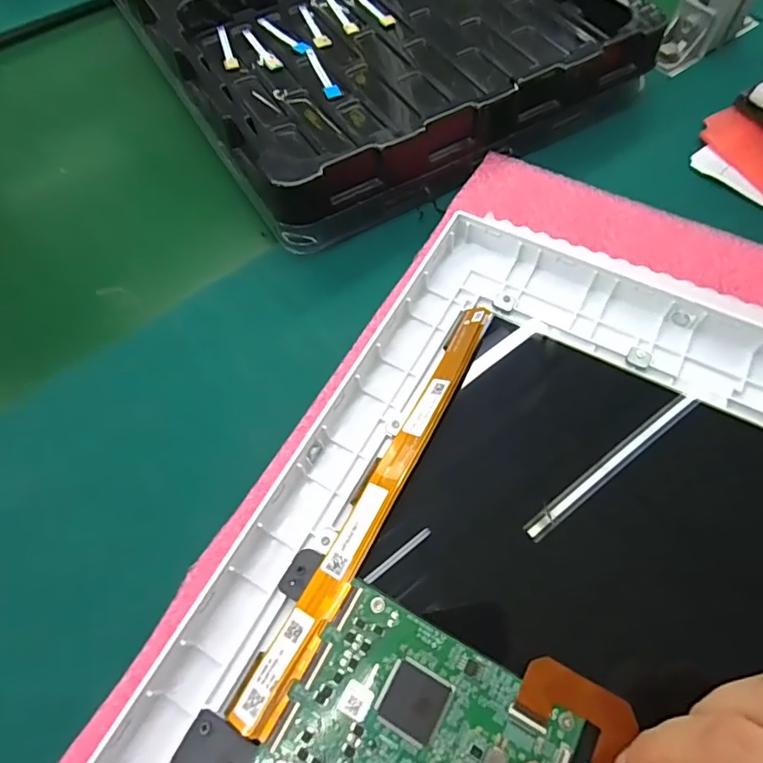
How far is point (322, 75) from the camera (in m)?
0.385
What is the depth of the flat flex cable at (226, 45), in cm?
40.3
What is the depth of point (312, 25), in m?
0.414
